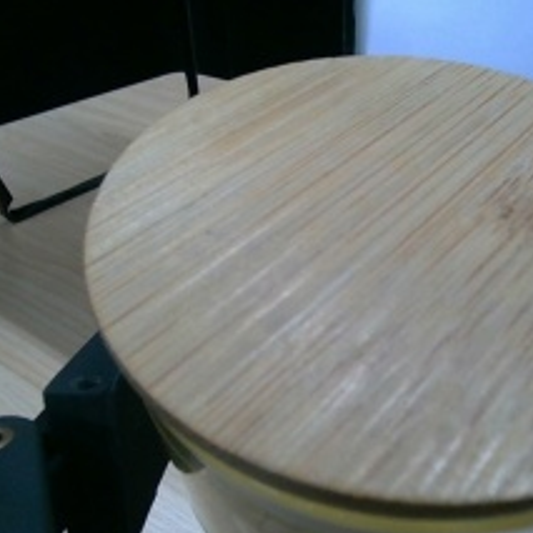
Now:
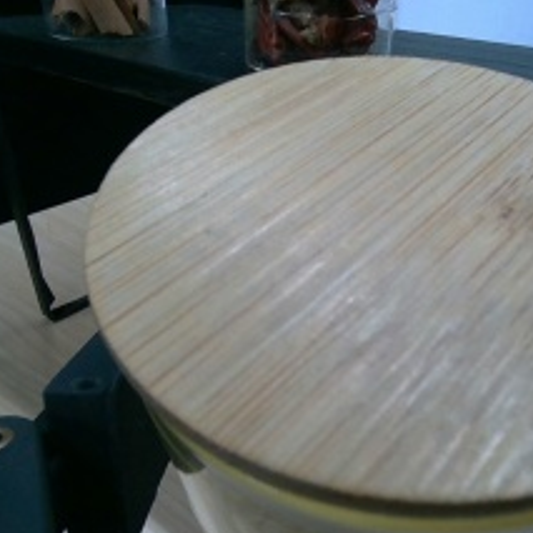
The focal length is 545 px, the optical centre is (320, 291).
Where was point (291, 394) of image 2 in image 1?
moved
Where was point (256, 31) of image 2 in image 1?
out of view
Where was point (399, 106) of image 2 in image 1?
moved
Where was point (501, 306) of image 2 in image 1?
moved
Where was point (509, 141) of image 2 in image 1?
moved
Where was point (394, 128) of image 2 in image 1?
moved
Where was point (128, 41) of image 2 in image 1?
out of view
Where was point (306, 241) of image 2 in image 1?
moved
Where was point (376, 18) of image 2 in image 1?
out of view
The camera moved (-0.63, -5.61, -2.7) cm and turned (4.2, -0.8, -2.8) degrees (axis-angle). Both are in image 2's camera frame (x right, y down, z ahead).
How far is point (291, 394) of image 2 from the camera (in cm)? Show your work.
Match in image 1: it moved, so can't triangulate
Depth by eye ≈ 3.8 cm
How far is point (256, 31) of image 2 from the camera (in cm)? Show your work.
Match in image 1: out of view, so can't triangulate
Depth by eye ≈ 21.9 cm
